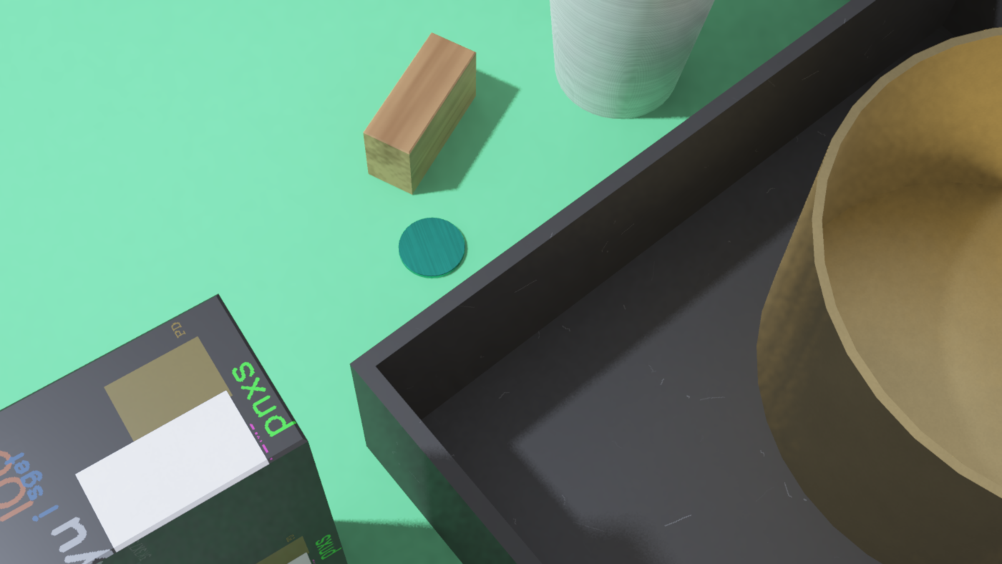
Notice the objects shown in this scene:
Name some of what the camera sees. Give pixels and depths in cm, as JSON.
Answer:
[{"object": "coin", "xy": [431, 248], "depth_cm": 49.1}]

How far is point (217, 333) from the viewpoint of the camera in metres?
0.281

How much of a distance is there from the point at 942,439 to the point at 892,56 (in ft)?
0.527

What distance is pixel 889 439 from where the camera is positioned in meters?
0.374

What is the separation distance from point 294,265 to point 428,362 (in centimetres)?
9.3

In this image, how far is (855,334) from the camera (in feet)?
1.557

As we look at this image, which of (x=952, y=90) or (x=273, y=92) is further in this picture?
(x=273, y=92)

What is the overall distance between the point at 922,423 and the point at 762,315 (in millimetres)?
67

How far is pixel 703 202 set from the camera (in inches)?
19.60

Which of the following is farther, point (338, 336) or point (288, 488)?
point (338, 336)

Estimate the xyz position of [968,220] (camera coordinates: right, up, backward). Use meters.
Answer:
(0.177, 0.023, -0.497)

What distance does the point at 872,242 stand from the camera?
49.1 centimetres

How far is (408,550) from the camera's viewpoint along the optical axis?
0.442 meters

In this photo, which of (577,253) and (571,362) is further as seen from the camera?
(571,362)

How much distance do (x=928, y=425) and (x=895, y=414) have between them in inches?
4.14

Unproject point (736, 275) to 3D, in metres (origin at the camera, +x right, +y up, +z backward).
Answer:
(0.088, 0.002, -0.488)

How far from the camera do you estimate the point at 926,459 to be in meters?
0.364

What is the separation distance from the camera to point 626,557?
1.444 feet
